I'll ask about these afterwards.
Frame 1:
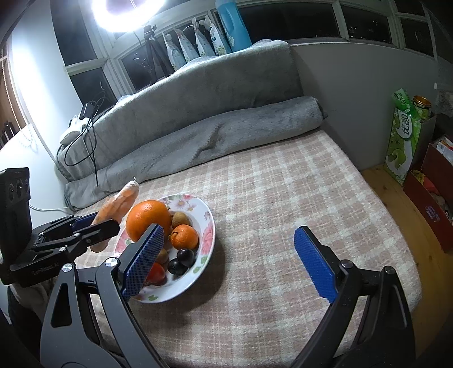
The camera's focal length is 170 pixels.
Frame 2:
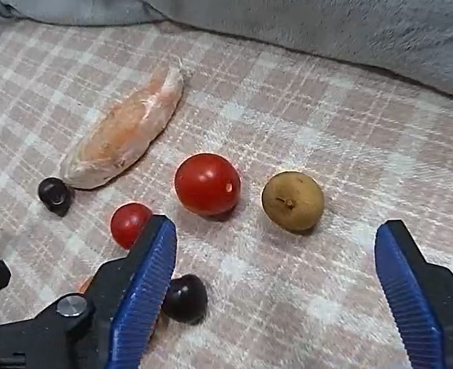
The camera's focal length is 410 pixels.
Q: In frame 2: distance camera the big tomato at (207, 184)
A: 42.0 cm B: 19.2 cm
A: B: 19.2 cm
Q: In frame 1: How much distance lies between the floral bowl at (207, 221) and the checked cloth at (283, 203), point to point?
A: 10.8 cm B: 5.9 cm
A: A: 10.8 cm
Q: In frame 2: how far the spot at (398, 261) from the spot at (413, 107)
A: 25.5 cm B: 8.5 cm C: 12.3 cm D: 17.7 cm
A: C: 12.3 cm
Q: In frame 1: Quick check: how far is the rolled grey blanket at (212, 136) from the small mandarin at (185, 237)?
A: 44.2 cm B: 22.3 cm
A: B: 22.3 cm
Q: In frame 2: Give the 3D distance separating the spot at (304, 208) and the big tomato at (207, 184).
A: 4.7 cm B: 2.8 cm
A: A: 4.7 cm
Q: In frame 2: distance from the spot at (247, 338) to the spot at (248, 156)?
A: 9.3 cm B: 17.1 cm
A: A: 9.3 cm
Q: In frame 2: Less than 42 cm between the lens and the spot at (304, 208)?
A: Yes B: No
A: A: Yes
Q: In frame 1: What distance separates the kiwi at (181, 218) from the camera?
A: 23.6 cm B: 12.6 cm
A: A: 23.6 cm
